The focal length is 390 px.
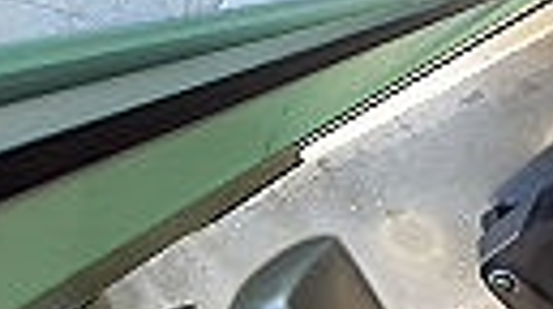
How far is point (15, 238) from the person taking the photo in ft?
0.422

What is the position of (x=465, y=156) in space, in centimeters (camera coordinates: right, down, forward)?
(51.7, 0.5, 108.3)

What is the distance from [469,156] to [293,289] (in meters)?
1.077

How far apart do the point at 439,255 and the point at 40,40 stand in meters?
1.308

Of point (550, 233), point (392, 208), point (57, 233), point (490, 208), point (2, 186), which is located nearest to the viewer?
point (2, 186)

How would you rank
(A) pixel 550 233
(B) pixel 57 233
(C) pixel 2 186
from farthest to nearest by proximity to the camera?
(A) pixel 550 233 > (B) pixel 57 233 > (C) pixel 2 186

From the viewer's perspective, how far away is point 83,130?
133 mm

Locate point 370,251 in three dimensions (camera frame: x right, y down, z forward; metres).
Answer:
(0.338, 0.347, 1.424)

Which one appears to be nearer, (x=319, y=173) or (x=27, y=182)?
(x=27, y=182)

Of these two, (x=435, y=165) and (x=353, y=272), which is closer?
(x=353, y=272)

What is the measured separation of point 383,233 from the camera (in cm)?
135.8

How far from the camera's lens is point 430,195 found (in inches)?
46.94

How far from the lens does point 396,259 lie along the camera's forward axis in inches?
53.73

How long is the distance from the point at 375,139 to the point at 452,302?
58.5 cm

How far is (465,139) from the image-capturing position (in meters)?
1.066

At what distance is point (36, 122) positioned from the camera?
12.9cm

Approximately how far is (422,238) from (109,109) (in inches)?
50.18

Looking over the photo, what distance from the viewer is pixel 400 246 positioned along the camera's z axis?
1334 mm

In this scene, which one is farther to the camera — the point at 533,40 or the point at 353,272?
the point at 533,40

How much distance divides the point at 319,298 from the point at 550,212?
83.6 cm

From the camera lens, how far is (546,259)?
792 mm

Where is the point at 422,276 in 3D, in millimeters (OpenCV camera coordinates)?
(483, 407, 1326)

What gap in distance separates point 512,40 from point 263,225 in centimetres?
119.2
